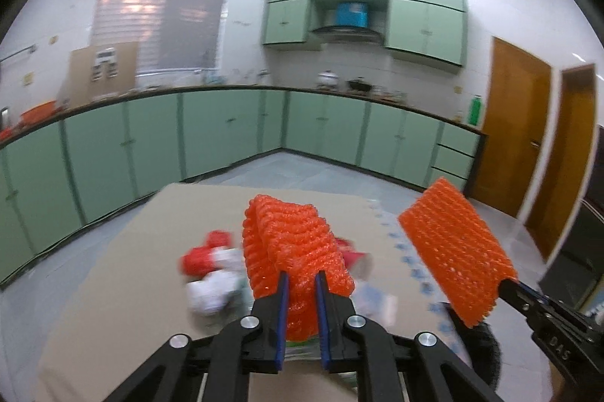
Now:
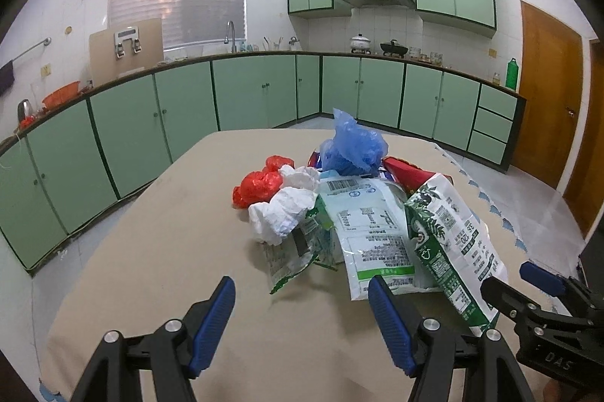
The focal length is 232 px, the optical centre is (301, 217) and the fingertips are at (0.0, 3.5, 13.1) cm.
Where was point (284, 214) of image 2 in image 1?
[211, 296]
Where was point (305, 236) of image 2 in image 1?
[233, 309]
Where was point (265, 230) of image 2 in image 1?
[198, 306]
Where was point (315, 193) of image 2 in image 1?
[240, 276]
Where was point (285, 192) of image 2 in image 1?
[214, 276]
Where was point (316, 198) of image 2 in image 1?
[240, 281]
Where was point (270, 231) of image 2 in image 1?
[202, 307]
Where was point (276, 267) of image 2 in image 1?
[211, 330]
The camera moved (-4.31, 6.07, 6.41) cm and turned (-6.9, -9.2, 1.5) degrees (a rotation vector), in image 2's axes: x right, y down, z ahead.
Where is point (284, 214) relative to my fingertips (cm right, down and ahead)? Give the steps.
Match in image 1: (211, 296)
Lens distortion: too large to triangulate
Depth by eye ≈ 18.7 cm
Right of the camera = (x - centre x) * depth / focal length = (284 - 301) * 18.7 / 232 = -1.4 cm
Down from the camera = (y - centre y) * depth / focal length = (214 - 217) * 18.7 / 232 = -0.2 cm
Offset = (right, down, depth) - fingertips = (-1.4, -0.2, 18.7) - (0.0, 3.5, 13.1) = (-1.4, -3.7, 5.6) cm
Is that point where the fingertips would close? no
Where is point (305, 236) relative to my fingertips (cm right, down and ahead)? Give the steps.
Match in image 1: (233, 309)
Lens distortion: too large to triangulate
Depth by eye ≈ 18.8 cm
Right of the camera = (x - centre x) * depth / focal length = (305 - 301) * 18.8 / 232 = 0.3 cm
Down from the camera = (y - centre y) * depth / focal length = (236 - 217) * 18.8 / 232 = 1.5 cm
Offset = (right, down, depth) - fingertips = (0.3, 1.5, 18.8) - (0.0, 3.5, 13.1) = (0.3, -2.0, 5.7) cm
Is that point where the fingertips would close? no
